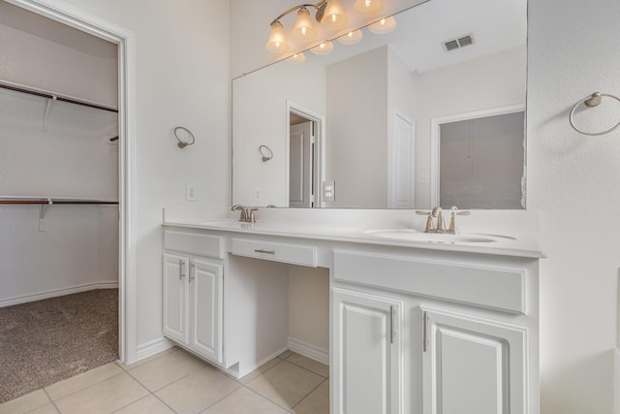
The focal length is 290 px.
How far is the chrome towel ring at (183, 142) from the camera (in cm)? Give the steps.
Edge pixels: (177, 126), (185, 148)
Physical span ~ 16.2 cm
Span in the image = sqrt((185 - 177)**2 + (148 - 126)**2) = 23 px
Depth = focal length * physical span / span in the image = 290 * 16.2 / 23 = 204.3 cm
